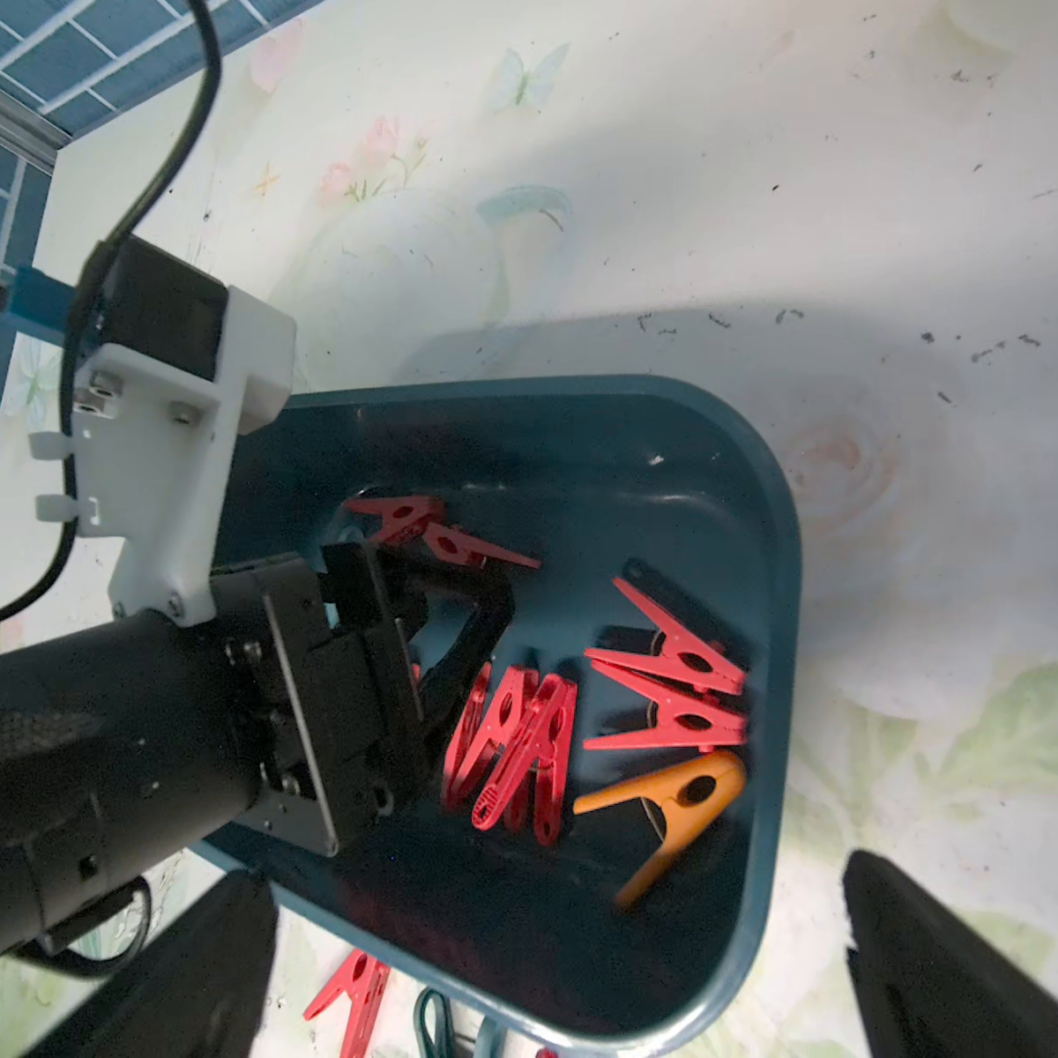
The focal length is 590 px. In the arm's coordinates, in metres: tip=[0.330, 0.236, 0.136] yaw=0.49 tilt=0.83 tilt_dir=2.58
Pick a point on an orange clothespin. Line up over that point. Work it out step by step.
Orange clothespin: pixel (671, 787)
Where the gripper would land: (710, 794)
Gap right in the picture ≈ -0.012 m
Gap up in the picture ≈ 0.002 m
Picture right, in the arm's axes = (cos(yaw), sin(yaw)) = (cos(0.49), sin(0.49)) = (0.882, 0.471)
Picture up, in the arm's axes = (-sin(yaw), cos(yaw)) = (-0.471, 0.882)
Move = gap right × picture right + gap up × picture up = -0.012 × (0.882, 0.471) + 0.002 × (-0.471, 0.882) = (-0.012, -0.004) m
Target = tip + move = (0.330, 0.236) + (-0.012, -0.004) = (0.318, 0.232) m
Distance to move = √((-0.012)² + (-0.004)²) = 0.013 m
Lined up already (within 0.02 m)? 0.013 < 0.02, so yes
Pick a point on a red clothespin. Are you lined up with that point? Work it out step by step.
Red clothespin: pixel (360, 979)
Where the gripper would land: (710, 794)
Gap right in the picture ≈ -0.145 m
Gap up in the picture ≈ -0.078 m
Picture right, in the arm's axes = (cos(yaw), sin(yaw)) = (cos(0.49), sin(0.49)) = (0.882, 0.471)
Picture up, in the arm's axes = (-sin(yaw), cos(yaw)) = (-0.471, 0.882)
Move = gap right × picture right + gap up × picture up = -0.145 × (0.882, 0.471) + (-0.078) × (-0.471, 0.882) = (-0.091, -0.137) m
Target = tip + move = (0.330, 0.236) + (-0.091, -0.137) = (0.239, 0.099) m
Distance to move = √((-0.091)² + (-0.137)²) = 0.164 m
Lined up (within 0.02 m)? 0.164 ≥ 0.02, so no
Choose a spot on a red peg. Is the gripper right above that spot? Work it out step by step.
Red peg: pixel (689, 721)
Where the gripper would land: (710, 794)
Gap right in the picture ≈ -0.007 m
Gap up in the picture ≈ 0.021 m
Picture right, in the arm's axes = (cos(yaw), sin(yaw)) = (cos(0.49), sin(0.49)) = (0.882, 0.471)
Picture up, in the arm's axes = (-sin(yaw), cos(yaw)) = (-0.471, 0.882)
Move = gap right × picture right + gap up × picture up = -0.007 × (0.882, 0.471) + 0.021 × (-0.471, 0.882) = (-0.016, 0.015) m
Target = tip + move = (0.330, 0.236) + (-0.016, 0.015) = (0.314, 0.251) m
Distance to move = √((-0.016)² + 0.015²) = 0.022 m
Lined up (within 0.02 m)? 0.022 ≥ 0.02, so no
